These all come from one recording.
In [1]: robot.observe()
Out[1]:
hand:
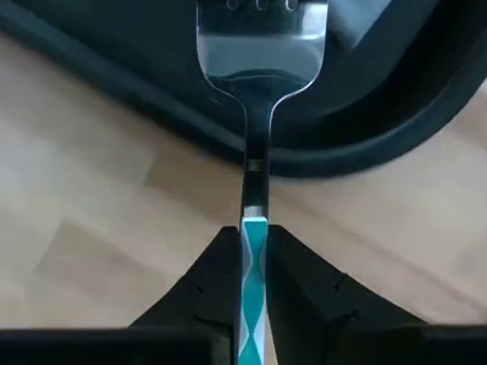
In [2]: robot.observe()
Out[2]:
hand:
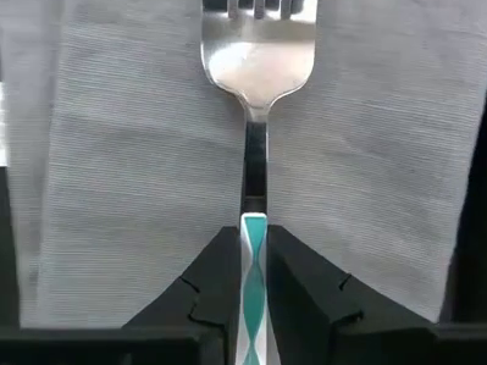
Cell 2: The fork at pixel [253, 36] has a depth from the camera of 10 centimetres.
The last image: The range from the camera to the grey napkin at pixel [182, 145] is 11 centimetres.
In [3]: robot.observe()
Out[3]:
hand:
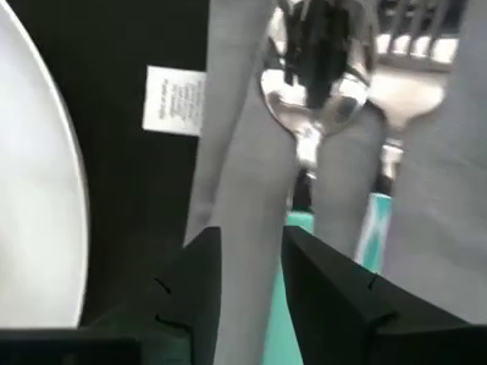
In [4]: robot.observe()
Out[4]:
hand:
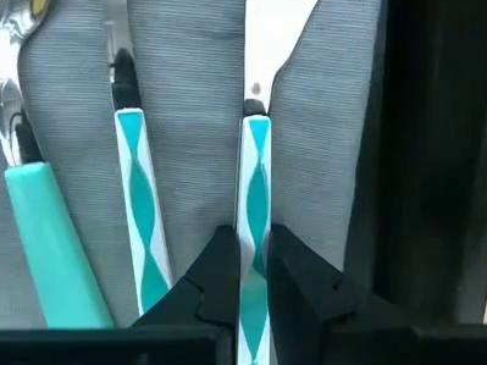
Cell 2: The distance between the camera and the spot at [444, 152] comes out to 11 centimetres.
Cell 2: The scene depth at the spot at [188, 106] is 11 centimetres.
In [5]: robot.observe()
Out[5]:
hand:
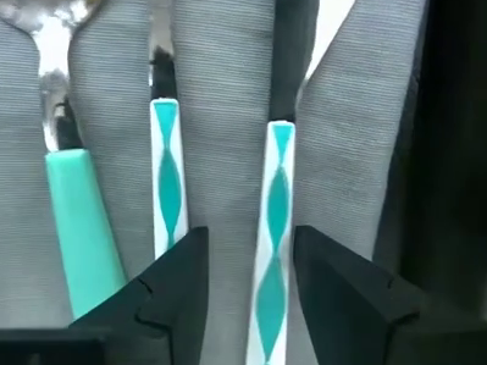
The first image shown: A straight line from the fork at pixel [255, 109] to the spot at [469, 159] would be 11 centimetres long.
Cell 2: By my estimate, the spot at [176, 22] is 11 centimetres from the camera.
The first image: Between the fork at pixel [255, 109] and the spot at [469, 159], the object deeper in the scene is the spot at [469, 159].
